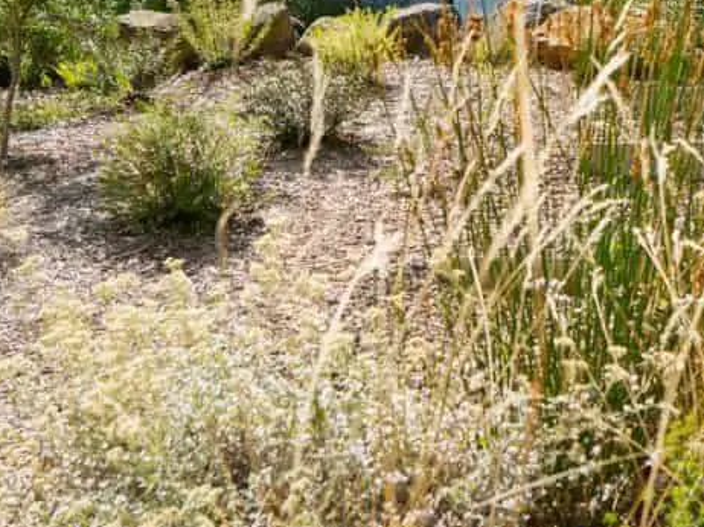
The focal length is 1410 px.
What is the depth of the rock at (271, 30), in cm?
802.3
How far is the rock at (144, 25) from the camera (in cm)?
808.6
